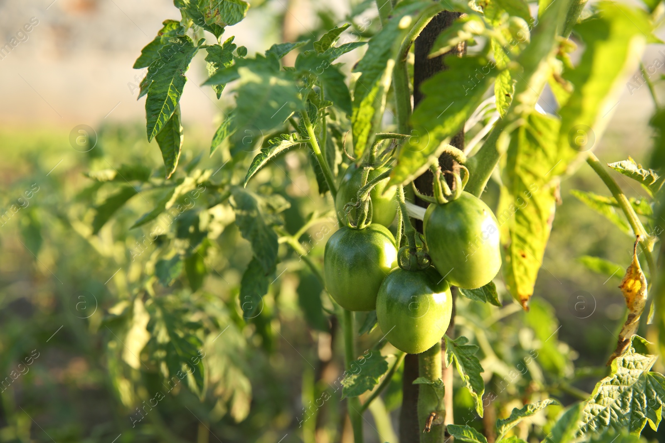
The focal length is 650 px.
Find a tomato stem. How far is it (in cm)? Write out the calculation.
Position in the image: (319, 155)
Endpoints: (302, 112), (335, 197)
Size in the image = √((335 - 302)² + (197 - 112)²) = 91 px
Physical size ≈ 6.4 cm
Distance from the camera = focal length · physical size / size in the image = 650 · 6.4 / 91 = 45.7 cm
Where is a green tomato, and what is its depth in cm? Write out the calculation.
Position in the image: (464, 241)
Endpoints: (450, 201), (478, 287)
Size in the image = √((478 - 450)² + (287 - 201)²) = 90 px
Physical size ≈ 5.4 cm
Distance from the camera = focal length · physical size / size in the image = 650 · 5.4 / 90 = 39.0 cm
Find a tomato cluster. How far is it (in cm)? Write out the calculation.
Position in the image: (409, 285)
Endpoints: (325, 273), (499, 252)
Size in the image = √((499 - 325)² + (273 - 252)²) = 175 px
Physical size ≈ 11.2 cm
Distance from the camera = focal length · physical size / size in the image = 650 · 11.2 / 175 = 41.6 cm
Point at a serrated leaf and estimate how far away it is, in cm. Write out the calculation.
Position in the image: (528, 202)
Endpoints: (523, 307), (537, 114)
Size in the image = √((537 - 523)² + (307 - 114)²) = 194 px
Physical size ≈ 10.2 cm
Distance from the camera = focal length · physical size / size in the image = 650 · 10.2 / 194 = 34.2 cm
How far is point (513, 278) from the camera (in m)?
0.371
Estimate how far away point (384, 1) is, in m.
0.477
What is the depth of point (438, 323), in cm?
42.0
